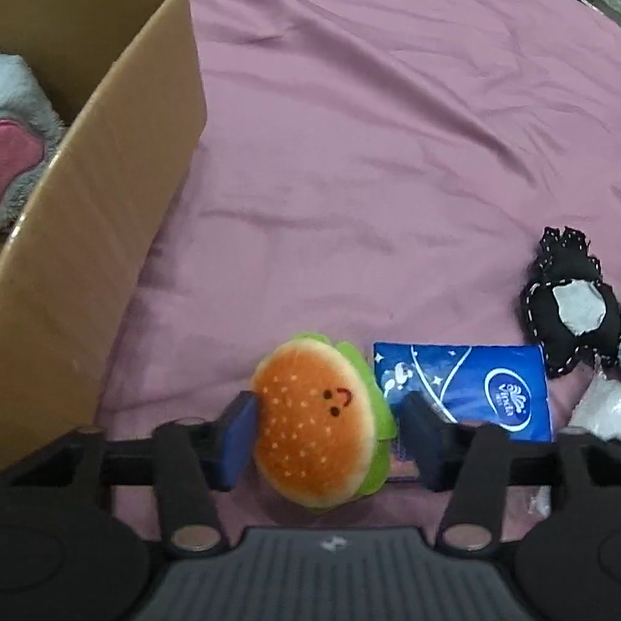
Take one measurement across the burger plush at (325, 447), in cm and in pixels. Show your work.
Actual size ≈ 5.7 cm
Edge pixels: (320, 335), (328, 509)
Size in pixels = sqrt((328 - 320)^2 + (509 - 335)^2) = 174 px
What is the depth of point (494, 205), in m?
0.23
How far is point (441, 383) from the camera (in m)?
0.16
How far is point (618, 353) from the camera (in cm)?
18.0
